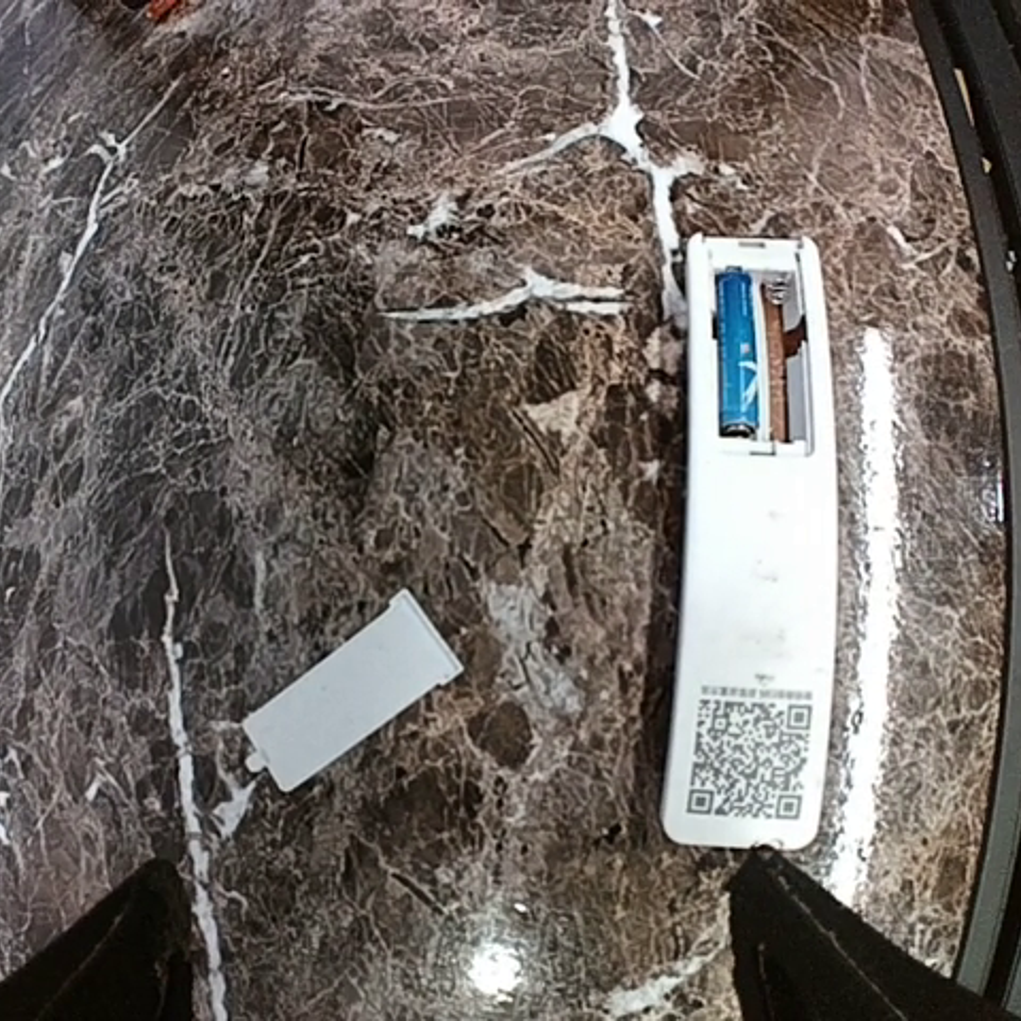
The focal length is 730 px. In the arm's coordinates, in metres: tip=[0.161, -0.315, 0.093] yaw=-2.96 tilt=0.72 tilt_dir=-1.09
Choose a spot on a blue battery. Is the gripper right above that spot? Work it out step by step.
Blue battery: at (741, 413)
Going straight down, the gripper lands at: (545, 816)
Offset right in the picture ≈ 0.053 m
Offset up in the picture ≈ 0.092 m
Picture right, in the arm's axes = (cos(yaw), sin(yaw)) = (cos(-2.96), sin(-2.96)) = (-0.984, -0.181)
Picture up, in the arm's axes = (-sin(yaw), cos(yaw)) = (0.181, -0.984)
Move = offset right * picture right + offset up * picture up = 0.053 * (-0.984, -0.181) + 0.092 * (0.181, -0.984) = (-0.035, -0.100) m
Target = tip + move = (0.161, -0.315) + (-0.035, -0.100) = (0.126, -0.415) m
Distance to move = sqrt((-0.035)^2 + (-0.100)^2) = 0.106 m
Lined up (within 0.02 m)? 0.106 >= 0.02, so no
